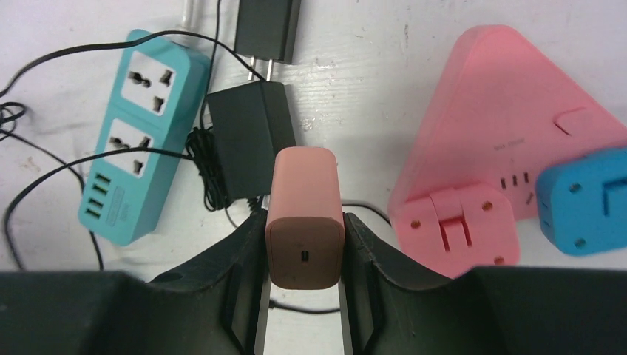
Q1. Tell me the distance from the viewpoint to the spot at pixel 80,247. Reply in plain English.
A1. The image puts the spot at pixel 80,247 at a depth of 294 millimetres.

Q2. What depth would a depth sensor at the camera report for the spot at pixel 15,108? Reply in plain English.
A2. The spot at pixel 15,108 is at a depth of 273 millimetres.

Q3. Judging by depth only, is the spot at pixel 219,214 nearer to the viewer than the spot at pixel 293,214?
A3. no

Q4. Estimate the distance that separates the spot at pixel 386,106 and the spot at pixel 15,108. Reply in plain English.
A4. The straight-line distance between the spot at pixel 386,106 and the spot at pixel 15,108 is 311 millimetres.

